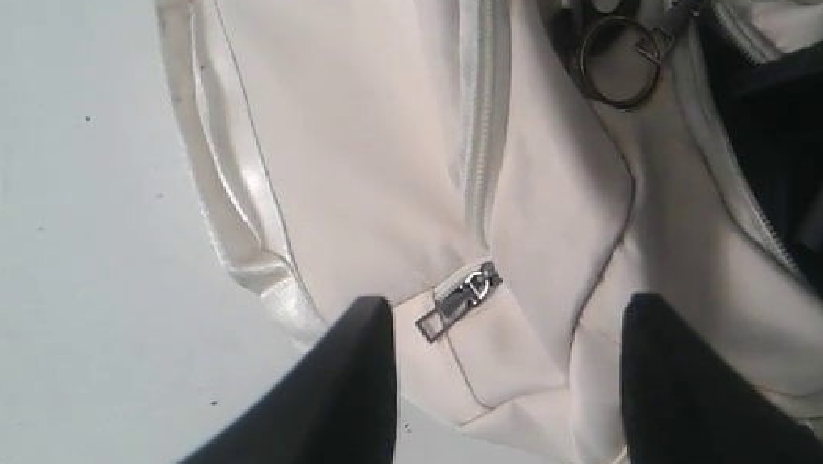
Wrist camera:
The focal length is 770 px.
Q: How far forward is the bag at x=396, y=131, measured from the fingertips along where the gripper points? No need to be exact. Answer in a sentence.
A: In the gripper's forward direction, the gap from the tips to the bag at x=396, y=131 measures 18 cm.
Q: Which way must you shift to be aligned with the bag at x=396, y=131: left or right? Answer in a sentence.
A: The bag at x=396, y=131 is positioned to the gripper's left.
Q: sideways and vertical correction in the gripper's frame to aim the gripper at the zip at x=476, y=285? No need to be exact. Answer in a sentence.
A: To line the gripper up with the zip at x=476, y=285 in its own frame, it should move 1 cm left and 8 cm down.
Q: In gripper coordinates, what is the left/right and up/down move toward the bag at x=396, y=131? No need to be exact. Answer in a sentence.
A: Aligning the claw with the bag at x=396, y=131 in the tool frame takes 4 cm left and 3 cm down.
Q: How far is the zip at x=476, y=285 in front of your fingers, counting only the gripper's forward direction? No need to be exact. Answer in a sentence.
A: Projected onto the approach axis, the distance from the fingertips to the zip at x=476, y=285 comes to 16 cm.
